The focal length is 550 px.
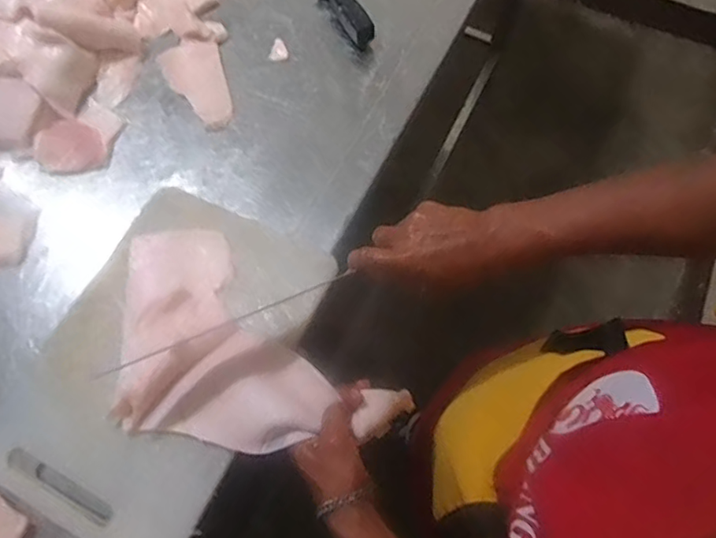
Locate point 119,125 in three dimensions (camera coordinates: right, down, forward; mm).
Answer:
(-298, -179, 693)

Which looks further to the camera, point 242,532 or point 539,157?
point 539,157

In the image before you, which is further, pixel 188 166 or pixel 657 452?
pixel 188 166

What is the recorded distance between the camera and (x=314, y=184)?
0.658 metres

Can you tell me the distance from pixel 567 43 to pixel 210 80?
49.82 inches

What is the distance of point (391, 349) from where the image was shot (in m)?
1.335

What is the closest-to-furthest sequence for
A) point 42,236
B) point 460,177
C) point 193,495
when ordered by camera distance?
point 193,495 < point 42,236 < point 460,177

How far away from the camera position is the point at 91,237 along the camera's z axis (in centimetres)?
64.2

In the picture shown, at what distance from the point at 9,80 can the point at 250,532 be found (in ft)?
2.935

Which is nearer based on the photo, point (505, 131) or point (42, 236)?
point (42, 236)

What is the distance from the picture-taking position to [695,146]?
1.698m

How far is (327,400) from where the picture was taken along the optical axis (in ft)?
1.766

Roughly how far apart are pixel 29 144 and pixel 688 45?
184.5 cm

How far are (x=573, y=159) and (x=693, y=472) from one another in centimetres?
146.5

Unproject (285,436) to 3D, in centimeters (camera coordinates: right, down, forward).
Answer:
(-6.8, 15.7, 51.9)

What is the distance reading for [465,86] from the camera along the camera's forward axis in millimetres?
1506

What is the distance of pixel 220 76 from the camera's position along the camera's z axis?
2.316 feet

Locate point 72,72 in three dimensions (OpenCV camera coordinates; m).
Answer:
(-0.347, -0.238, 0.673)

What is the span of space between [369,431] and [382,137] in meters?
0.345

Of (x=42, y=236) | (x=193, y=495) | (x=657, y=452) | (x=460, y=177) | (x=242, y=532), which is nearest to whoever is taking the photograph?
(x=657, y=452)

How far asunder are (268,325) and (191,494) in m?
0.171

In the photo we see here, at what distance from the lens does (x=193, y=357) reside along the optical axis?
530 millimetres

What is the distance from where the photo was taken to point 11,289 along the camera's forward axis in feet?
1.989
